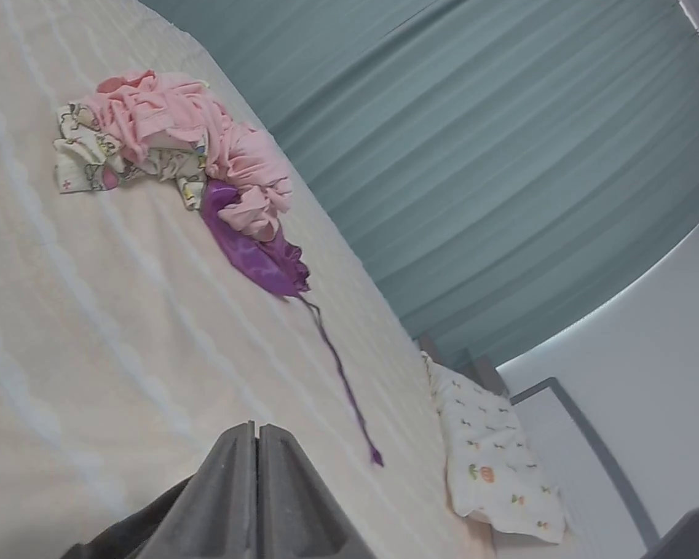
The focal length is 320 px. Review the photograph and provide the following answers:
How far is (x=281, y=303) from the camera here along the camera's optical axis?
447mm

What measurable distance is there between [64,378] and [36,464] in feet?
0.176

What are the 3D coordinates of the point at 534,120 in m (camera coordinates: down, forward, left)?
(-0.708, 1.351, -0.897)

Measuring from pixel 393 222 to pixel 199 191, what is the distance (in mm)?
1254

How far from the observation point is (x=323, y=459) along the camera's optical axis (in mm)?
334

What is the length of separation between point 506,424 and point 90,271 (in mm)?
1304

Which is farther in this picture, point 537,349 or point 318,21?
point 537,349

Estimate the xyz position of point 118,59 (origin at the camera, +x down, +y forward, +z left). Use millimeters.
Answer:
(-374, 363, 356)

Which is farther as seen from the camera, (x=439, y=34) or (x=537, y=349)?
(x=537, y=349)

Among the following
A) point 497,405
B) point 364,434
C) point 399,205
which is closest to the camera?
point 364,434

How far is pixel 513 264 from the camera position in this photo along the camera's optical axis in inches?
61.26

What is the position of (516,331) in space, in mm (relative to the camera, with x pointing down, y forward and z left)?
(269, 1662, -891)

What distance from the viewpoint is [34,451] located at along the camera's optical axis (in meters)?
0.095

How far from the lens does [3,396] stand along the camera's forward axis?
9.2 cm

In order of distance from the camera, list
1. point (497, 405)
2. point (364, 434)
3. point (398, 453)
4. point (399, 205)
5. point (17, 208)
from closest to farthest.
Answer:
point (17, 208), point (364, 434), point (398, 453), point (497, 405), point (399, 205)

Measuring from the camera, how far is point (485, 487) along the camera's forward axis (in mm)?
722

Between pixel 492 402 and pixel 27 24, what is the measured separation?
63.47 inches

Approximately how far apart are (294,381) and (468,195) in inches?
54.19

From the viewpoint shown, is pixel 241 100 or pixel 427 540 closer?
pixel 427 540

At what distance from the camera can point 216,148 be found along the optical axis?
0.348 meters

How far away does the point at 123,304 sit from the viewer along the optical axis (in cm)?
19.8

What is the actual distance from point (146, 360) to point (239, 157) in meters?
0.278

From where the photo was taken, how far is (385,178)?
149.2 cm
